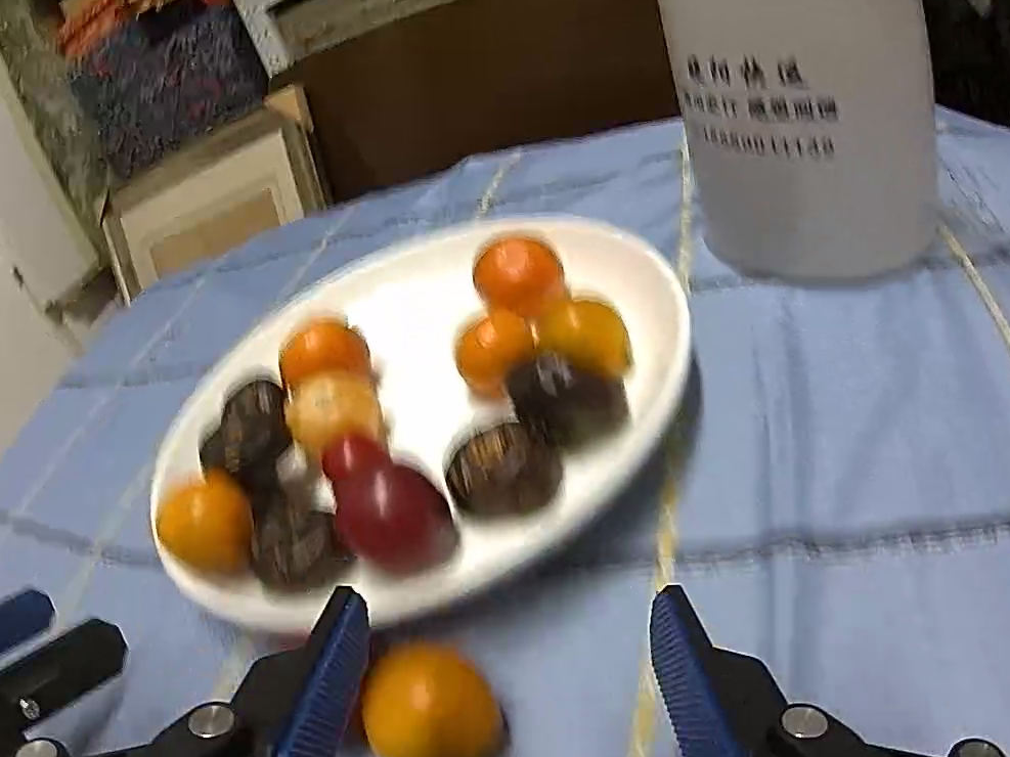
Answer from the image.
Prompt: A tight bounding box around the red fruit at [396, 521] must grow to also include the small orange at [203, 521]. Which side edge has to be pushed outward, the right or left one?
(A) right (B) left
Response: B

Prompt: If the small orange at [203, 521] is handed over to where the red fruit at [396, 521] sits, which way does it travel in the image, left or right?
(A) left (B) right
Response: B

